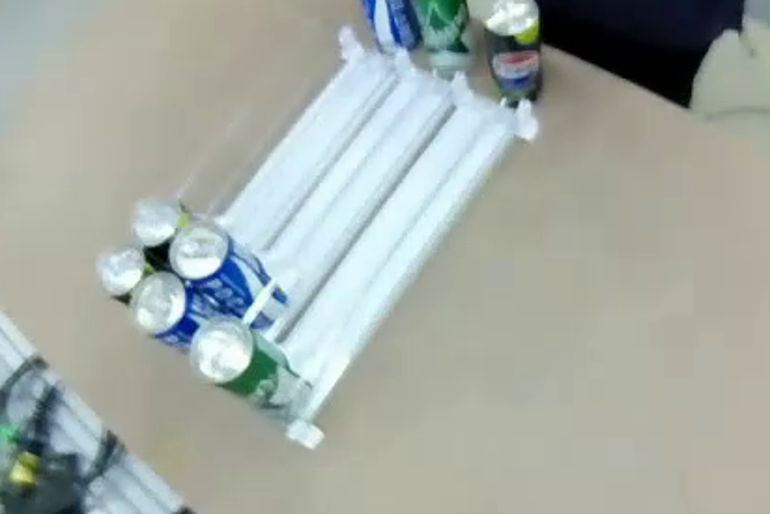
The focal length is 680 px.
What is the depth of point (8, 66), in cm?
235.8
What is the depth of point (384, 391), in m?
0.604
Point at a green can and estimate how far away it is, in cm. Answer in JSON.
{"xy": [234, 356], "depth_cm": 48.7}
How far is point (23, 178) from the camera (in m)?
0.810
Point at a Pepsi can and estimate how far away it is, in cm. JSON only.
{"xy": [167, 309], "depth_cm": 51.4}
